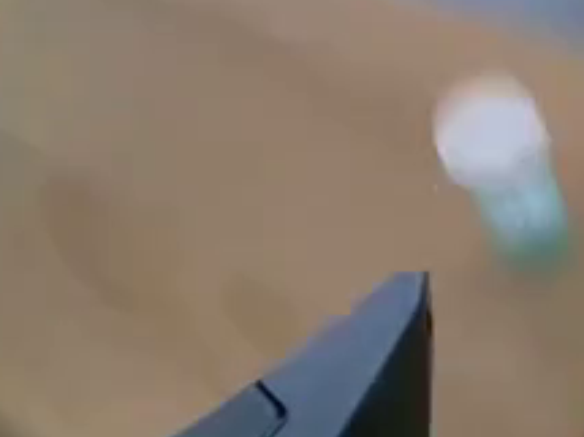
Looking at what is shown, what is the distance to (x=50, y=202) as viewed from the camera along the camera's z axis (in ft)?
1.118

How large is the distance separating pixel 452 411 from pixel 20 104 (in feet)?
0.710

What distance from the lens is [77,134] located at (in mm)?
351

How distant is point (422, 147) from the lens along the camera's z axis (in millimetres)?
288

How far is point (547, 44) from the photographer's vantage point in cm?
28.5

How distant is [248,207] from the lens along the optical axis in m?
0.306

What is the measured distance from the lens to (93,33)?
0.373m

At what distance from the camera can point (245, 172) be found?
0.312 m

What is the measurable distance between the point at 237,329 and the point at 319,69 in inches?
3.82

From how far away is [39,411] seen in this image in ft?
1.018

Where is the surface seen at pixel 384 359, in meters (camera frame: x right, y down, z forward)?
(0.008, 0.012, 0.079)

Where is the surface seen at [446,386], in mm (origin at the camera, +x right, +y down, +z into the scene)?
(45, 48, 253)

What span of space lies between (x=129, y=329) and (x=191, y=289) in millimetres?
25

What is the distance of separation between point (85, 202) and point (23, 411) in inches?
2.83

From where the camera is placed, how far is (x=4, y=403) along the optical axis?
31.8 centimetres

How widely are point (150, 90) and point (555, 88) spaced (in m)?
0.154

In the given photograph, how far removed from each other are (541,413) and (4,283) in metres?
0.197

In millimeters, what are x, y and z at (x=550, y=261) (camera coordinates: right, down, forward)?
(77, 13, 254)
